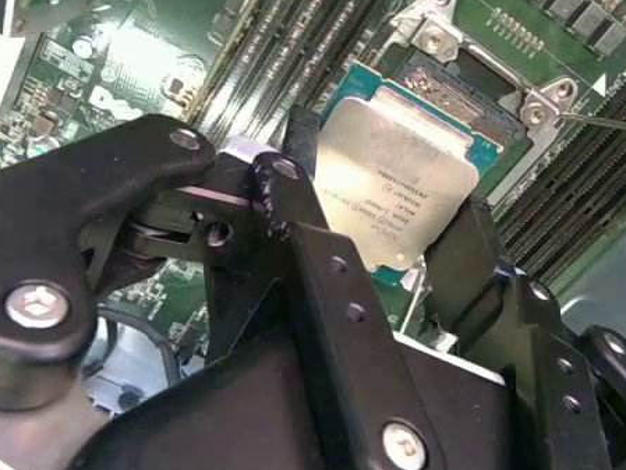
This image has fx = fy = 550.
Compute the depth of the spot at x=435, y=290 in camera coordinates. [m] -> 0.142
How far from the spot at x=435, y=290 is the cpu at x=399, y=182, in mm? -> 30
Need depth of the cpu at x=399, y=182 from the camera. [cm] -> 14.1
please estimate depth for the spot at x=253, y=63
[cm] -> 19.3
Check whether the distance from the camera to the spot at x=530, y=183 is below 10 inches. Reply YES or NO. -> YES.
